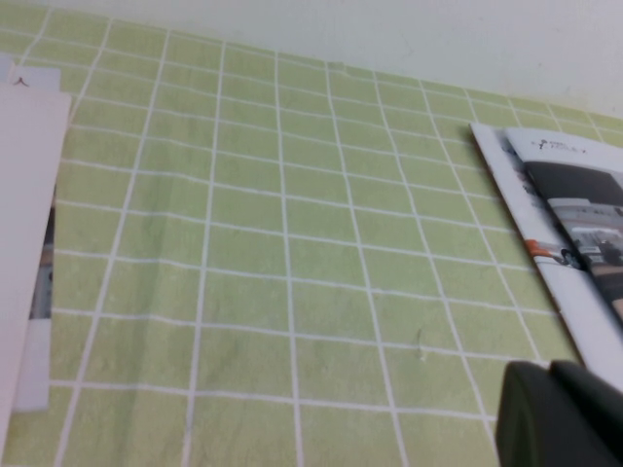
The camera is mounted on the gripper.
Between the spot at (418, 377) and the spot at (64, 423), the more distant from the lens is the spot at (418, 377).
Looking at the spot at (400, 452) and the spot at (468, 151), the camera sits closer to the spot at (400, 452).
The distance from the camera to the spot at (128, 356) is 27.6 centimeters.
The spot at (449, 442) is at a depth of 28.9 centimeters.
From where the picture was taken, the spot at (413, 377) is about 31.3 centimeters away.
